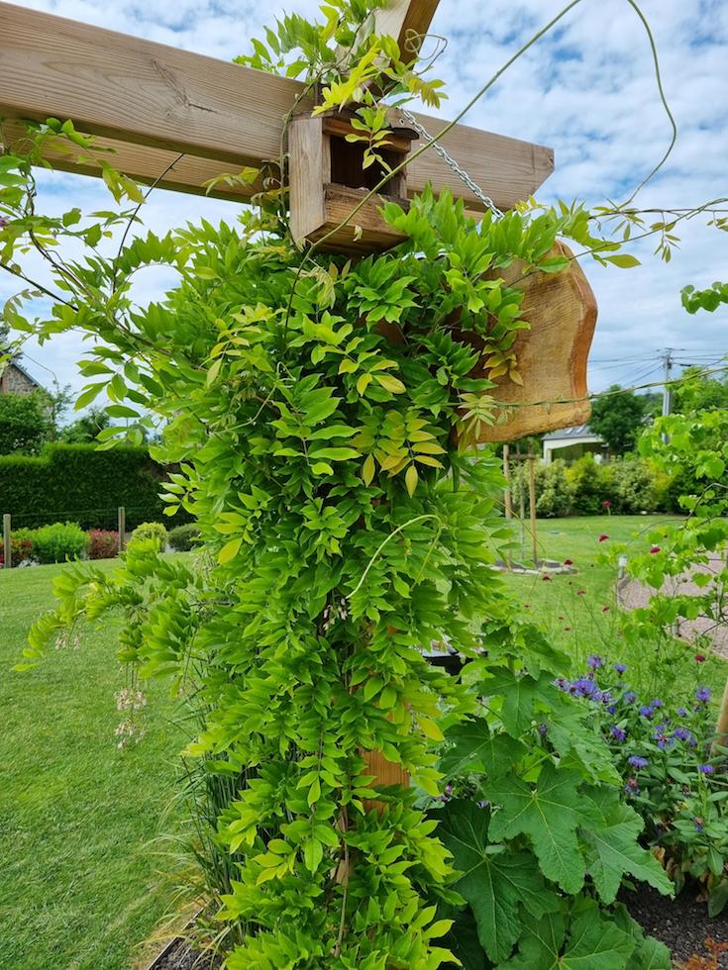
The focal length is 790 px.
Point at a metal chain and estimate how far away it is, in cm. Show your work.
Pixel: (452, 163)
Opposite edges: (400, 108), (500, 217)
Apparent size = sqrt((500 - 400)^2 + (217 - 108)^2) = 148 px
Physical size ≈ 21.6 cm
Depth = focal length * physical size / apparent size = 790 * 21.6 / 148 = 115.3 cm
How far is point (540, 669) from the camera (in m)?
1.25
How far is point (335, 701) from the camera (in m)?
1.09
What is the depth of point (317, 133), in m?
1.08
